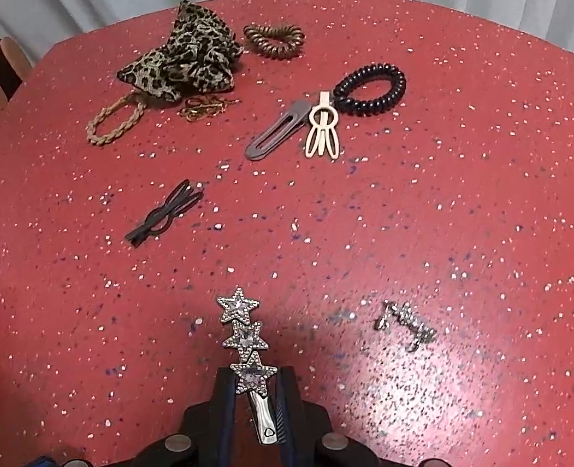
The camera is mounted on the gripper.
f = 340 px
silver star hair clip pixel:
x=246, y=339
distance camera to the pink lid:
No pink lid in this image
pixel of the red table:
x=480, y=193
